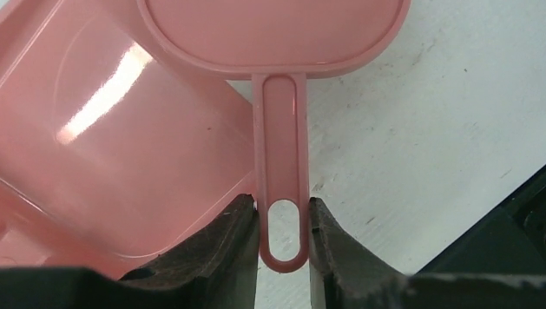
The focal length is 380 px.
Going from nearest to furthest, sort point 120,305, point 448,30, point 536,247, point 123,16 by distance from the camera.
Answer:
point 120,305 < point 123,16 < point 448,30 < point 536,247

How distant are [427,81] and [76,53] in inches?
7.46

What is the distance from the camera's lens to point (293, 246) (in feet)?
0.768

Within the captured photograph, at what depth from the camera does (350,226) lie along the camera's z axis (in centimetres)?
23.6

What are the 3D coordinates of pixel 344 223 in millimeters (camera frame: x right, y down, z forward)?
(45, 44, 234)

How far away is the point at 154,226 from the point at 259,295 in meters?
0.080

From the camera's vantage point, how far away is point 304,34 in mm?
145

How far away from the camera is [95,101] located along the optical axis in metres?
0.197

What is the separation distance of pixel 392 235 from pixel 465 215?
53mm

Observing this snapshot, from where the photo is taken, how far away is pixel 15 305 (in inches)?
1.27

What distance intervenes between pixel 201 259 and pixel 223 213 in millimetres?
38

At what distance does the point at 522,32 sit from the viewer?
21.6cm

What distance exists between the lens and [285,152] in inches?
5.99

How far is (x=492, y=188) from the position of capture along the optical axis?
0.242 m

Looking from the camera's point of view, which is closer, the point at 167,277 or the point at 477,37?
the point at 167,277

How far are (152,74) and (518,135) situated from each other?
226 millimetres

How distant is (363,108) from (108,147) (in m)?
0.142

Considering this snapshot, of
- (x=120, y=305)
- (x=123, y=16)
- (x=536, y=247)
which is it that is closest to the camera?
(x=120, y=305)

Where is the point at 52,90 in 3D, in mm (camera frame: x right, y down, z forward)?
(-110, -32, 193)

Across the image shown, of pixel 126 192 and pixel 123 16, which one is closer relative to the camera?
pixel 123 16

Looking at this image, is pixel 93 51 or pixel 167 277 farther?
pixel 93 51

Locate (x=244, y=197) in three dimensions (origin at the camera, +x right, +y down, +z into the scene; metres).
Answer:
(-0.010, 0.015, 0.134)

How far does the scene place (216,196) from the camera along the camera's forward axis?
218 millimetres
